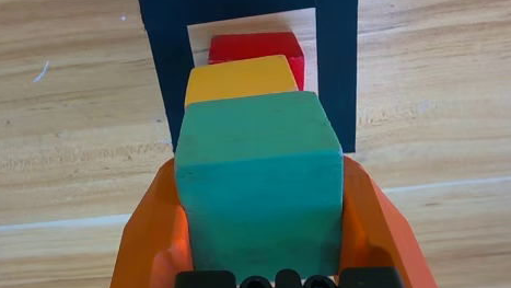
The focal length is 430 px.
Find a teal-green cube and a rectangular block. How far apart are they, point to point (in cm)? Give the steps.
Teal-green cube: pixel (258, 159), depth ≈ 10.4 cm
Rectangular block: pixel (266, 75), depth ≈ 15.5 cm
Difference in the image plane ≈ 2.9 cm
Depth difference = 15.5 − 10.4 = 5.1 cm
Straight-line distance = √(difference in the image plane² + depth difference²) = √(2.9² + 5.1²) = 5.9 cm
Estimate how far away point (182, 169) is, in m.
0.106
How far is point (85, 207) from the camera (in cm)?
26.5
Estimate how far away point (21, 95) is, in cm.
22.9
